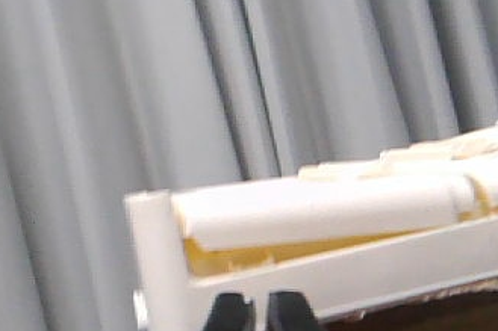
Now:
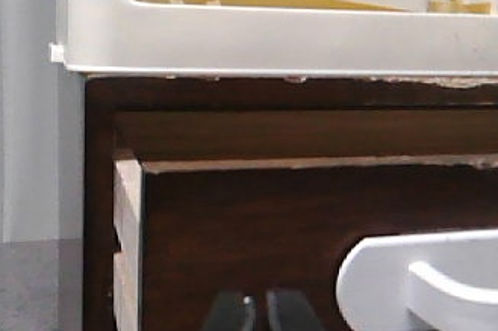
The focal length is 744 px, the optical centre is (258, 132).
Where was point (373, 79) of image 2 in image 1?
[425, 299]
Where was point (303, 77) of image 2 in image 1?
[361, 313]
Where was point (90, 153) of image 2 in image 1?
out of view
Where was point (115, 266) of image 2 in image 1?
out of view
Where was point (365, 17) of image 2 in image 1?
[404, 242]
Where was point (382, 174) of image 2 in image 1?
out of view
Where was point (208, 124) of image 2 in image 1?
out of view
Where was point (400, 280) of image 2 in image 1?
out of view
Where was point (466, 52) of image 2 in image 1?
out of view
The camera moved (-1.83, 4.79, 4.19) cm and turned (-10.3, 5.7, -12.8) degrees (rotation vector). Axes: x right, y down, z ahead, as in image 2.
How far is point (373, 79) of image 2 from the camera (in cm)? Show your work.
Match in image 1: (425, 299)
Lens distortion: small
With the camera's turn undone = (425, 299) rotated by (10.3, -5.7, 12.8) degrees = (321, 185)
Shift in y = 185 - 79 = 106 px
Pixels from centre = 185 - 132 = 53 px
Depth = (focal length * move down - pixels from centre * move ahead) / shift = (744 * 4.79 - 53 * 4.19) / 106 = (3563.76 - 222.07) / 106 = 3341.69 / 106 = 31.5 cm
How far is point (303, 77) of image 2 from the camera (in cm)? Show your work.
Match in image 1: (361, 313)
Lens distortion: small
With the camera's turn undone = (361, 313) rotated by (10.3, -5.7, 12.8) degrees = (258, 186)
Shift in y = 186 - 77 = 109 px
Pixels from centre = 186 - 132 = 54 px
Depth = (focal length * move down - pixels from centre * move ahead) / shift = (744 * 4.79 - 54 * 4.19) / 109 = (3563.76 - 226.26) / 109 = 3337.5 / 109 = 30.6 cm
